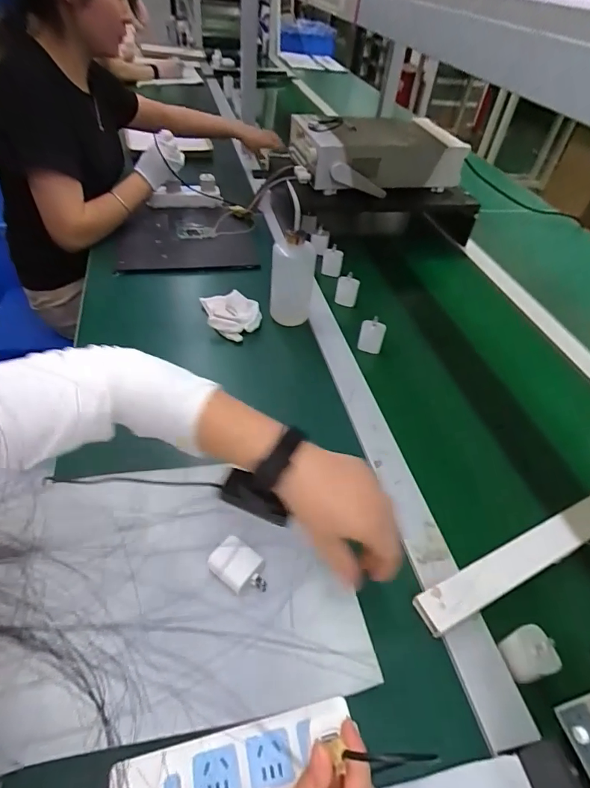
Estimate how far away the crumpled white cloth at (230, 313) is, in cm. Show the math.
Endpoints: (205, 314), (261, 314)
Physical size: about 10.1 cm
Apparent size = 261 - 205 = 56 px
Focal length: about 430 px
Depth = focal length * physical size / apparent size = 430 * 10.1 / 56 = 77.6 cm
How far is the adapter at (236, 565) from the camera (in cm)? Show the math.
Endpoints: (216, 547), (264, 590)
Physical size: about 6.8 cm
Apparent size = sqrt((264 - 216)^2 + (590 - 547)^2) = 64 px
Depth = focal length * physical size / apparent size = 430 * 6.8 / 64 = 45.7 cm
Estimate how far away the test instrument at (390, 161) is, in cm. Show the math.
Endpoints: (289, 150), (468, 154)
Physical size: about 41.8 cm
Apparent size = sqrt((468 - 289)^2 + (154 - 150)^2) = 179 px
Depth = focal length * physical size / apparent size = 430 * 41.8 / 179 = 100.4 cm
